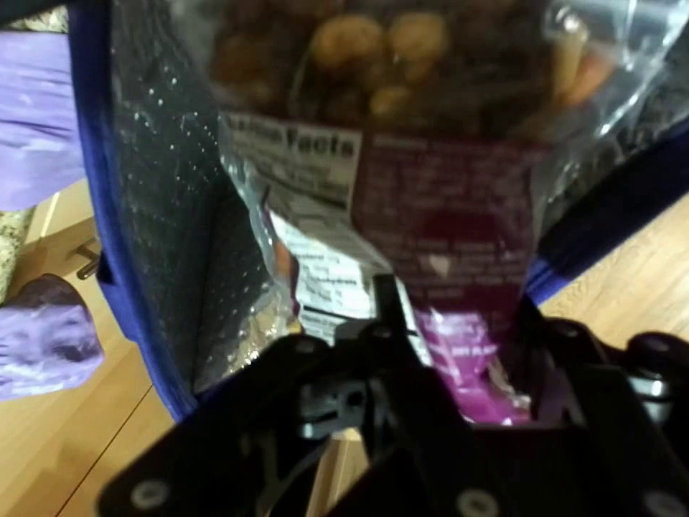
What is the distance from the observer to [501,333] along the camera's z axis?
14.6 cm

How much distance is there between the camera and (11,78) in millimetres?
302

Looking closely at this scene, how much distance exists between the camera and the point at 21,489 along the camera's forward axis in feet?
2.731

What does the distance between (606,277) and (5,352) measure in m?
1.152

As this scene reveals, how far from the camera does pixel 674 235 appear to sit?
1.119 m

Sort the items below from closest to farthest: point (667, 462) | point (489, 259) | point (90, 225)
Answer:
point (667, 462), point (489, 259), point (90, 225)

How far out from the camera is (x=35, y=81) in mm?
305

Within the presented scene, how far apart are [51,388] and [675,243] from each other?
1.182m

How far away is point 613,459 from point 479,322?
0.224ft

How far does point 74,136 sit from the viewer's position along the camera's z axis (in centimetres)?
33.0

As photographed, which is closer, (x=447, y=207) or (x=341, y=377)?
(x=341, y=377)

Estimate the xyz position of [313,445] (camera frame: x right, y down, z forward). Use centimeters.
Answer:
(-0.7, 4.3, 12.0)

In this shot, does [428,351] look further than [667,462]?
Yes

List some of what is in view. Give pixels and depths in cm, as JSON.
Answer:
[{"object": "packet", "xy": [445, 193], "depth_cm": 14.4}]

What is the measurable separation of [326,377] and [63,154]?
0.292 m

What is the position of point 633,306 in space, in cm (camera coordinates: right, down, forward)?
(66.4, 11.0, 120.3)

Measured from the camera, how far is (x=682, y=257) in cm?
113.5

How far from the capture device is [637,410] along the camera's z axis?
92mm
